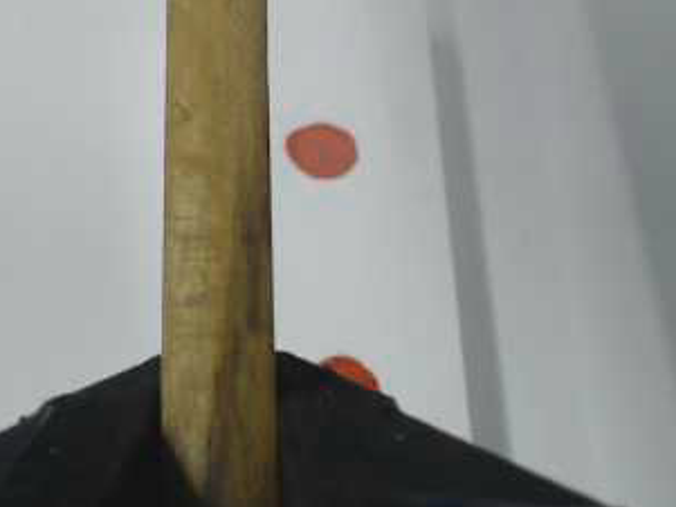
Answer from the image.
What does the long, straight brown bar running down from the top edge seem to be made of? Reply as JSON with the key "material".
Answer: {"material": "wood"}
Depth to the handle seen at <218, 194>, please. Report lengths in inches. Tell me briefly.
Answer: Around 5.2 inches.
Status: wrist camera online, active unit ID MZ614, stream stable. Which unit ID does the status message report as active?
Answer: The active unit ID is MZ614.
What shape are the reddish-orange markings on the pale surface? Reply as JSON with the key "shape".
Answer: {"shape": "round"}
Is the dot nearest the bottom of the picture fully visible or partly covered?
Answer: Partly covered
